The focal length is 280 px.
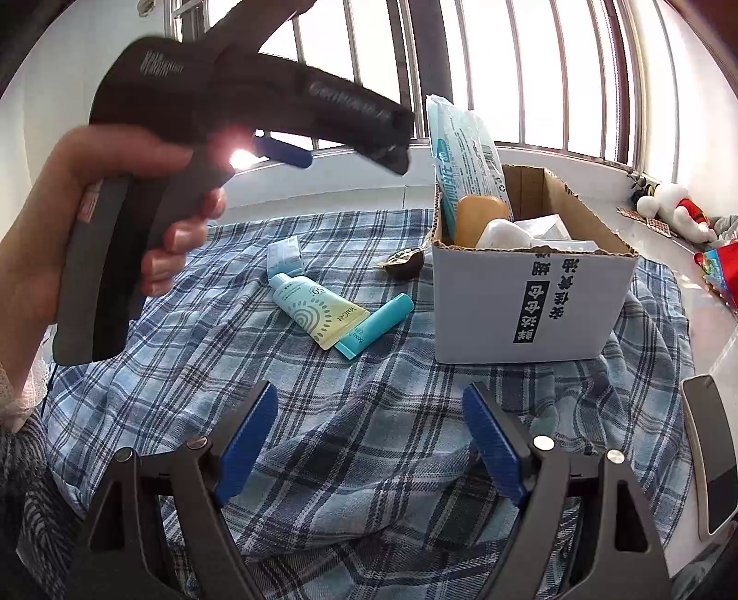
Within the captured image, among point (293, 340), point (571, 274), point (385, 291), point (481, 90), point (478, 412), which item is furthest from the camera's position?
point (481, 90)

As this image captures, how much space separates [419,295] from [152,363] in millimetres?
285

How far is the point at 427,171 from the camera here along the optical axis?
53.7 cm

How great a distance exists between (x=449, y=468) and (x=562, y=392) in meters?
0.088

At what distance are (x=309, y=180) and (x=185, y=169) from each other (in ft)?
1.808

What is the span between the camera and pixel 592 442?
10.7 centimetres

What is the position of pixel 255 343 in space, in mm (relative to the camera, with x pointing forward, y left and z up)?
(239, 101, -31)

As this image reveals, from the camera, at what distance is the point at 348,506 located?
0.365 feet

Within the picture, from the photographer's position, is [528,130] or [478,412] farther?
[528,130]

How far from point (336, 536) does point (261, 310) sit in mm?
224

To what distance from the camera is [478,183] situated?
235mm

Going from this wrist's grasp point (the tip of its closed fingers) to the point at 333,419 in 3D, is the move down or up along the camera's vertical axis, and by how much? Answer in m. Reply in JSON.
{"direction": "down", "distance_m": 0.026}

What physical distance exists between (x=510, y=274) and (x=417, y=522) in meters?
0.134

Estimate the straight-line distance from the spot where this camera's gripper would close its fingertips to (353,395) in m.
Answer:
0.047

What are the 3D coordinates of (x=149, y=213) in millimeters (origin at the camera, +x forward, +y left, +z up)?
(85, 88, 39)

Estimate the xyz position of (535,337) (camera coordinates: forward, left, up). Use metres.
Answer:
(0.159, -0.108, -0.018)

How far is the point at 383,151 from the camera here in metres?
0.134

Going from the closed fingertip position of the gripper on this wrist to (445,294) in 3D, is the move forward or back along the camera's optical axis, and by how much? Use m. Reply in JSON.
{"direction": "forward", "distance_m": 0.023}

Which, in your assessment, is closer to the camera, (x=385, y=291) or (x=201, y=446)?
(x=201, y=446)

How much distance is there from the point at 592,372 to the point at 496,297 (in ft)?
0.331

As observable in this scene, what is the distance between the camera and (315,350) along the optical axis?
0.226 metres

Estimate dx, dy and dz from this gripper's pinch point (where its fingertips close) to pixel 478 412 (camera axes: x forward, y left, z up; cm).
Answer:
(-3.6, -3.9, -0.1)

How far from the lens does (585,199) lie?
0.462 meters

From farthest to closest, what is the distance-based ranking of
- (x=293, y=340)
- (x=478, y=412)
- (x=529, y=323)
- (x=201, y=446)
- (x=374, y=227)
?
(x=374, y=227) → (x=293, y=340) → (x=529, y=323) → (x=478, y=412) → (x=201, y=446)

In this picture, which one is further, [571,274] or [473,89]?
[473,89]

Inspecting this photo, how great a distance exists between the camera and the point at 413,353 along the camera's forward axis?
20.2 cm

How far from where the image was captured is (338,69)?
1.493 feet
